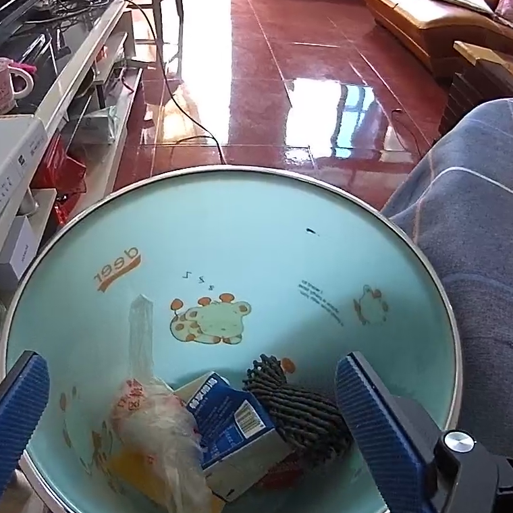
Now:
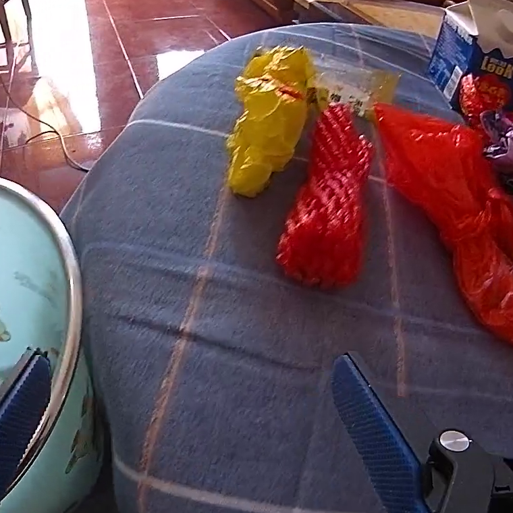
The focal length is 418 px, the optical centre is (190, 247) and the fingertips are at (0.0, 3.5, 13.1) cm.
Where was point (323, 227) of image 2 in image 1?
out of view
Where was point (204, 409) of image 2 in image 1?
out of view
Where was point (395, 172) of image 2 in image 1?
out of view
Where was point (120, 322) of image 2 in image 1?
[505, 346]
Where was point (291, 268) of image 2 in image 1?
out of view
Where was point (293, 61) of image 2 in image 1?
out of view
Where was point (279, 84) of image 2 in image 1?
out of view
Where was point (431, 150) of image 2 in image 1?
out of view
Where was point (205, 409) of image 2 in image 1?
out of view
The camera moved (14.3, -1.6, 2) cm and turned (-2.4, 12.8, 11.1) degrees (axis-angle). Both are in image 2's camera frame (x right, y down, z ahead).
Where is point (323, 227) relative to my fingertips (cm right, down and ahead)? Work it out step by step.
Match in image 1: out of view, so can't triangulate
Estimated depth ≈ 15.7 cm
Right of the camera ≈ 5.2 cm
Down from the camera ≈ -0.8 cm
Offset = (right, down, depth) - fingertips = (5.2, -0.8, 15.7) - (0.0, 3.5, 13.1) = (5.2, -4.3, 2.6) cm
Between the fingers? no
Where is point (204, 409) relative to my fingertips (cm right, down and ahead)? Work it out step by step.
Match in image 1: out of view, so can't triangulate
Estimated depth ≈ 13.6 cm
Right of the camera ≈ 0.5 cm
Down from the camera ≈ 5.6 cm
Offset = (right, down, depth) - fingertips = (0.5, 5.6, 13.6) - (0.0, 3.5, 13.1) = (0.5, 2.1, 0.5) cm
Between the fingers? no
